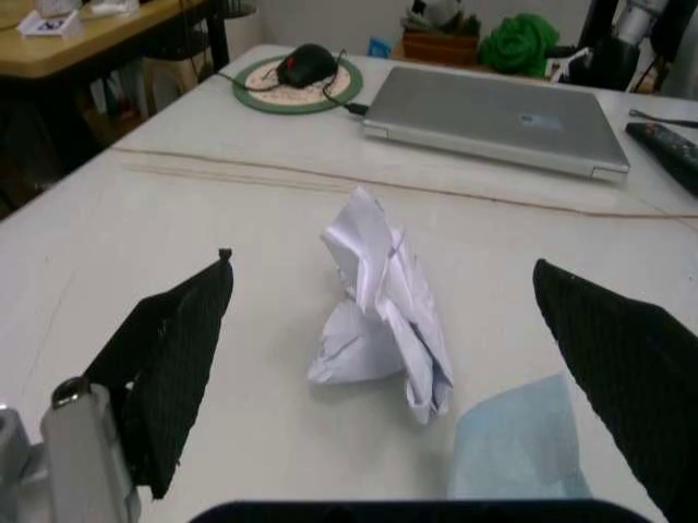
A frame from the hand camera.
How far away from the viewer does the spot at (554, 226) sit? Tell me briefly.
=> In this image, the depth of the spot at (554, 226) is roughly 13.6 in.
How far away from the viewer does the spot at (231, 422) sit? Tell me briefly.
=> In this image, the depth of the spot at (231, 422) is roughly 8.9 in.
How far away from the viewer does the spot at (337, 442) sit? Tell me briefly.
=> In this image, the depth of the spot at (337, 442) is roughly 8.6 in.
How far away from the viewer does the spot at (20, 380) sit? Tell me briefly.
=> In this image, the depth of the spot at (20, 380) is roughly 9.6 in.
